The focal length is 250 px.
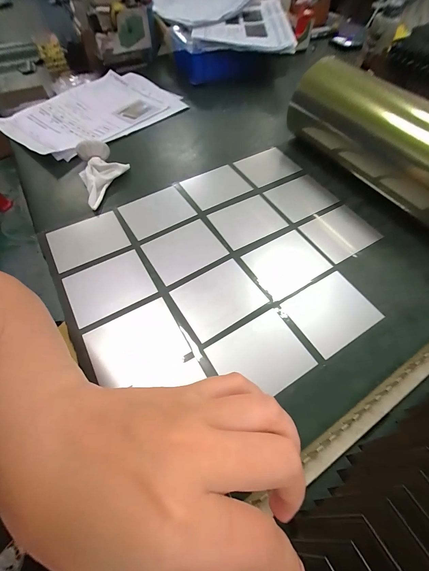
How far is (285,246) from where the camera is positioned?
364 mm

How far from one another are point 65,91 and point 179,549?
794mm

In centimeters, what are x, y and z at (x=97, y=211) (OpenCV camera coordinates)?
(-18.1, -11.4, 39.1)

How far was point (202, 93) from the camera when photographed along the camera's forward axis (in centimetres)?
66.0

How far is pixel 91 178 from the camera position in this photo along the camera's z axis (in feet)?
1.325

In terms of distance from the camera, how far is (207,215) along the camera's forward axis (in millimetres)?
394

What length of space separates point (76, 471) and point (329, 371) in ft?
0.832

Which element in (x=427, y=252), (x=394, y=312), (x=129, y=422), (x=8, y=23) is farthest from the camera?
(x=8, y=23)

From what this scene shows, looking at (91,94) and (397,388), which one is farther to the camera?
(91,94)

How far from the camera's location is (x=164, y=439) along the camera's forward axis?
10.7 centimetres

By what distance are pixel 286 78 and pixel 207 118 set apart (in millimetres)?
244

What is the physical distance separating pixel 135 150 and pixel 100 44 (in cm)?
33.1

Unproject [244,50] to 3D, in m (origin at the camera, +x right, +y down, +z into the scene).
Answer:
(0.071, -0.557, 0.599)

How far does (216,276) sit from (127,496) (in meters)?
0.262

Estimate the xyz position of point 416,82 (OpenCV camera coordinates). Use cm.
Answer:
(39.6, -39.9, 49.5)

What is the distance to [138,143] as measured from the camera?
1.696ft

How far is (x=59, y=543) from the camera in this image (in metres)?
0.091

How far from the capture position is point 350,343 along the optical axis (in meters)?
0.292

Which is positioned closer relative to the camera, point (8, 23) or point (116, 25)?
point (116, 25)

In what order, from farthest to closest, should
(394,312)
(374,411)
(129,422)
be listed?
(394,312) > (374,411) > (129,422)

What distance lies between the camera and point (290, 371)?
273 mm

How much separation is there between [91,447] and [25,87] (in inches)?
36.39

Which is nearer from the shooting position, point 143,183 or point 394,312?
point 394,312
